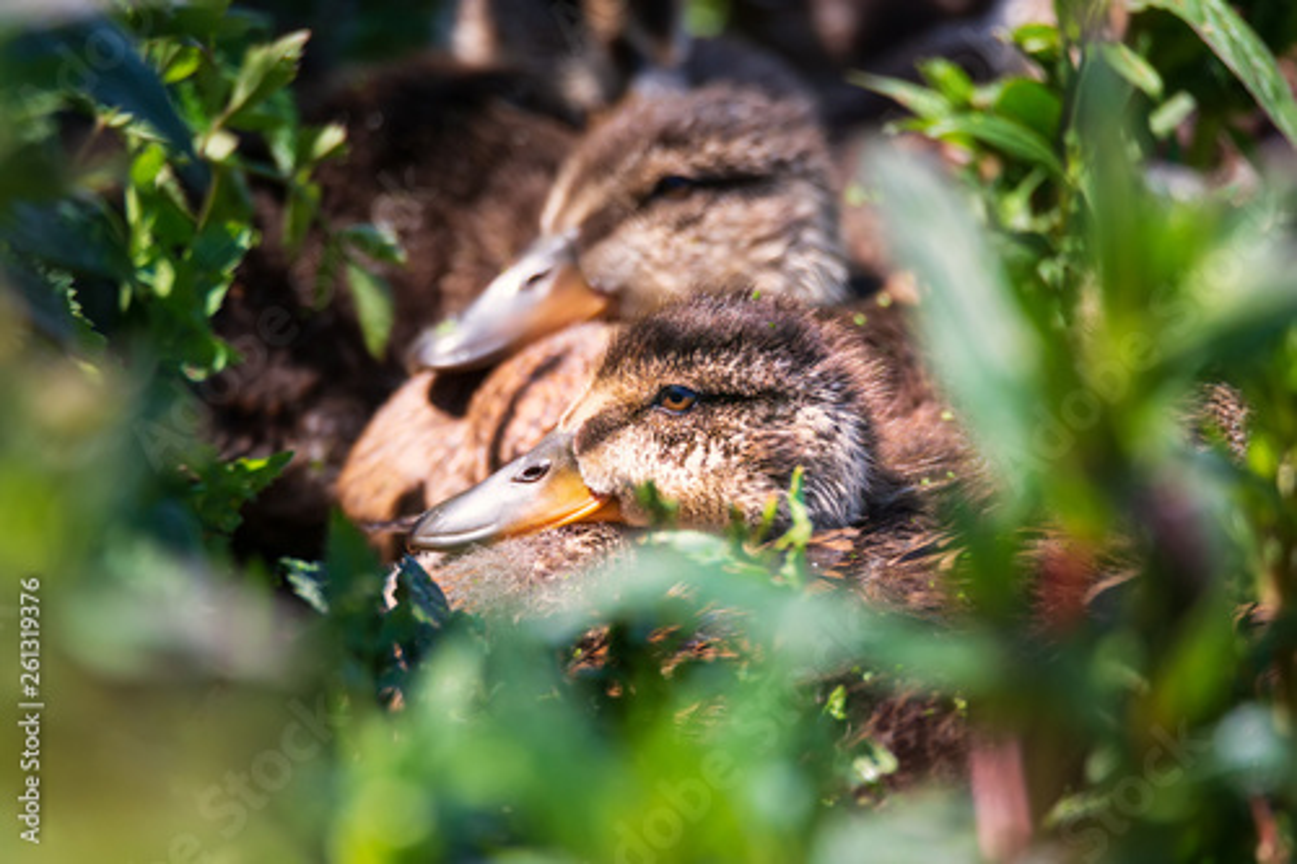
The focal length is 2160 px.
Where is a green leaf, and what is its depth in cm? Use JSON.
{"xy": [963, 310], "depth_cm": 31.6}
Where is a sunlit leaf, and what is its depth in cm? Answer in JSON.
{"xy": [372, 307], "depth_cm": 50.8}
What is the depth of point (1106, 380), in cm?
31.4
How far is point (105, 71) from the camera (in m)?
0.359
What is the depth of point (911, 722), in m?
0.373
